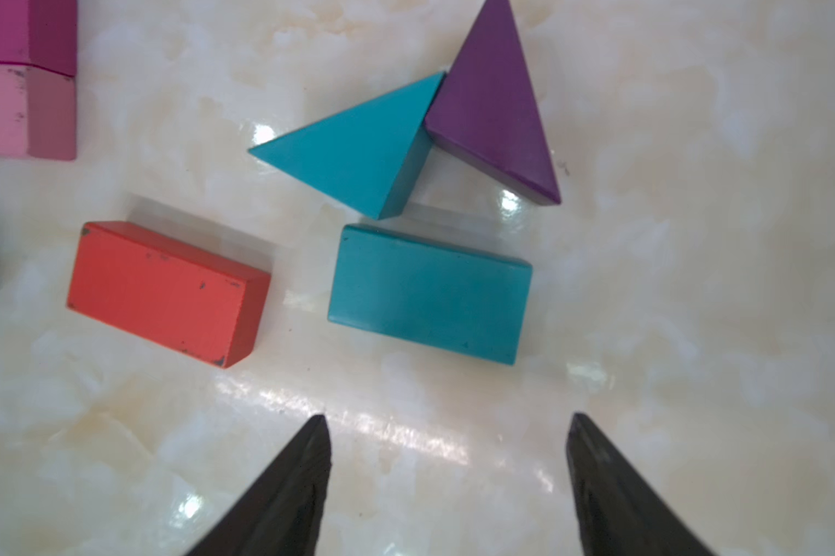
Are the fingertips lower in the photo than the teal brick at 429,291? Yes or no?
Yes.
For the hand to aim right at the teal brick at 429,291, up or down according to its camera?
Up, in its own frame.
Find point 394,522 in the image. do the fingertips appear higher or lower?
The fingertips are higher in the image.
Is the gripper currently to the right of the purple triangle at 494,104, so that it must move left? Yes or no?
no
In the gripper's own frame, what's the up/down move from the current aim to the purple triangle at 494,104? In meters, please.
Moving 0.073 m up aligns it.
